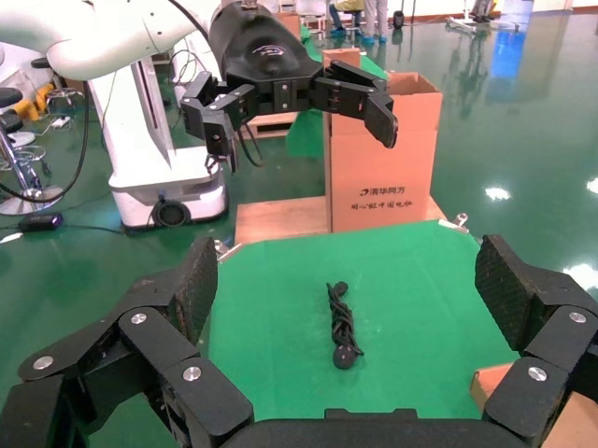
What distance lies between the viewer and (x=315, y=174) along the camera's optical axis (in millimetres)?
2608

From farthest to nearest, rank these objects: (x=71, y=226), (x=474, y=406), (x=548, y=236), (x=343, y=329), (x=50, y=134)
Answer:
1. (x=50, y=134)
2. (x=71, y=226)
3. (x=548, y=236)
4. (x=343, y=329)
5. (x=474, y=406)

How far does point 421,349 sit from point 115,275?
5.287 feet

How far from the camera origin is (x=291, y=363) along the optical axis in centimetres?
68.2

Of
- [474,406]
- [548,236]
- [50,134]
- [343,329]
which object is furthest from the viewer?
[50,134]

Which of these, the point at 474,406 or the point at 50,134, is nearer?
the point at 474,406

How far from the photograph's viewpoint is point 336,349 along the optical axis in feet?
2.217

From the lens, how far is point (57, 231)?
2267mm

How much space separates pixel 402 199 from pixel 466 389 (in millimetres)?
1049

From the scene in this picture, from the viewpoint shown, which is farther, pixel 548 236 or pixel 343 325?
pixel 548 236

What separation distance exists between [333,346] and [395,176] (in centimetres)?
94.9

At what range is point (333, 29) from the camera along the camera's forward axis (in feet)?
14.829

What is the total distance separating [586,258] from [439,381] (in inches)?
57.23

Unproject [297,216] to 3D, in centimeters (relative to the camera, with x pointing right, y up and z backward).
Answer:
(-0.4, 4.2, -218.2)

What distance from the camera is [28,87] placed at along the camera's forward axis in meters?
3.960

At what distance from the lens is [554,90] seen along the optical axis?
10.990ft

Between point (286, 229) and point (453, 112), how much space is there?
1.850m

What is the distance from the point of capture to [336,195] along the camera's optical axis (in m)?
1.569

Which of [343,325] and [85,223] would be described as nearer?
[343,325]

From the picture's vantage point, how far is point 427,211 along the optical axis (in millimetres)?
1691

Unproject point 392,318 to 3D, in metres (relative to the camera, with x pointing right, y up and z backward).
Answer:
(0.175, -0.176, -0.746)

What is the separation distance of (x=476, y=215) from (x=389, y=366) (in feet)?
5.058

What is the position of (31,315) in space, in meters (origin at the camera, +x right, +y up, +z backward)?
(-1.101, -0.380, -1.731)
